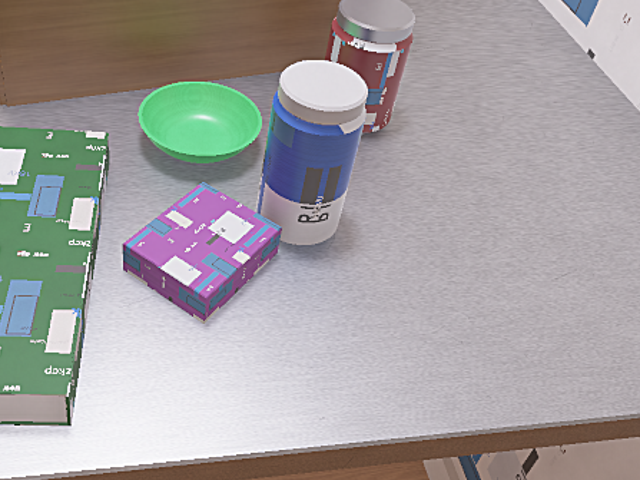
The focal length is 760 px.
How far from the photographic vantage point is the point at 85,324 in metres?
0.491

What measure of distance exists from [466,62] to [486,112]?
0.297ft

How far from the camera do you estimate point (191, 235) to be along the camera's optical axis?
20.93 inches

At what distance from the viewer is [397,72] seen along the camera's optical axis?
2.152 feet

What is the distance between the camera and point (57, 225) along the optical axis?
0.510 m

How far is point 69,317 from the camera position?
459 mm

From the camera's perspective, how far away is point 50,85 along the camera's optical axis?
0.645m

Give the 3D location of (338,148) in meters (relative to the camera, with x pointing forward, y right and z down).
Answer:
(0.515, 0.012, -0.062)

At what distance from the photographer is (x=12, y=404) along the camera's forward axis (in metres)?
0.427

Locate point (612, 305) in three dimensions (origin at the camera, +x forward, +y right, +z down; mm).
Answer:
(596, 216, 48)

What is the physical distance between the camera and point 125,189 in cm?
59.3

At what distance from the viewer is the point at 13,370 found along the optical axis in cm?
42.6

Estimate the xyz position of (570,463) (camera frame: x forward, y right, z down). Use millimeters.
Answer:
(963, 296, 265)

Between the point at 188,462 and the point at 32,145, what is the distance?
274 mm
